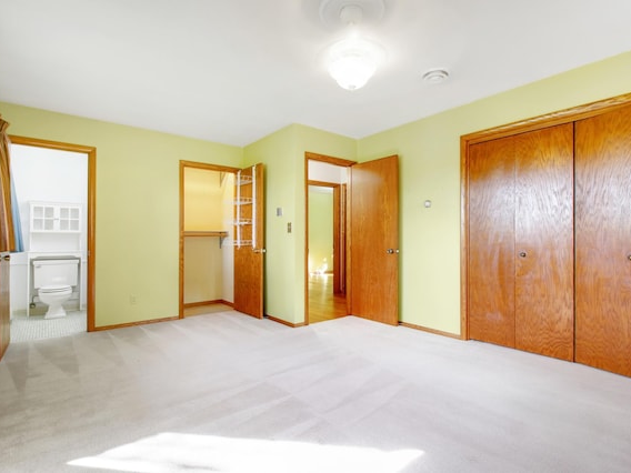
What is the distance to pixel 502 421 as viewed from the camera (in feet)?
6.21

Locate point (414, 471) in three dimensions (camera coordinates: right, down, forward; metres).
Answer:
(0.47, 1.10, 1.51)

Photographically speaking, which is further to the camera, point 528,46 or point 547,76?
point 547,76

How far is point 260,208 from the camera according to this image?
14.8 feet

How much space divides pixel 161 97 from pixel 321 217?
641cm

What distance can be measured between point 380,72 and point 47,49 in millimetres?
2588

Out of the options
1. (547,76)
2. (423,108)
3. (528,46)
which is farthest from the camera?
(423,108)

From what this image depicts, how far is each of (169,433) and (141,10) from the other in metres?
2.54

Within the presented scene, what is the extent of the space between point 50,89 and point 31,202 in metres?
2.53

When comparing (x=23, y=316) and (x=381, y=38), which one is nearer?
(x=381, y=38)

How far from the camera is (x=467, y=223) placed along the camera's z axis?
3.41 meters

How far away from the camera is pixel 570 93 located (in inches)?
107

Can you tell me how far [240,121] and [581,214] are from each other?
366 centimetres

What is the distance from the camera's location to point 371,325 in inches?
161

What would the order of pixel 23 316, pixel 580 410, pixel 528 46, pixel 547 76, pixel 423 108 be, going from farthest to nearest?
pixel 23 316
pixel 423 108
pixel 547 76
pixel 528 46
pixel 580 410

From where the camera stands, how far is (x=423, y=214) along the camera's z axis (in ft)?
12.7

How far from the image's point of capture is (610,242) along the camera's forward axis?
2537mm

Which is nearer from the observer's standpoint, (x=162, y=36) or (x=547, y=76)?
(x=162, y=36)

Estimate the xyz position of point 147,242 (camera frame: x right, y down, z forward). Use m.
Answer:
(-2.18, 0.08, 4.32)

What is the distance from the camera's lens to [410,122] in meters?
3.98

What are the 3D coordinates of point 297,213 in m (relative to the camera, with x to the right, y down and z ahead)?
(-0.22, -0.29, 4.13)

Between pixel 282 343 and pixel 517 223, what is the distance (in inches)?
103

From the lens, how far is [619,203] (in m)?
2.49
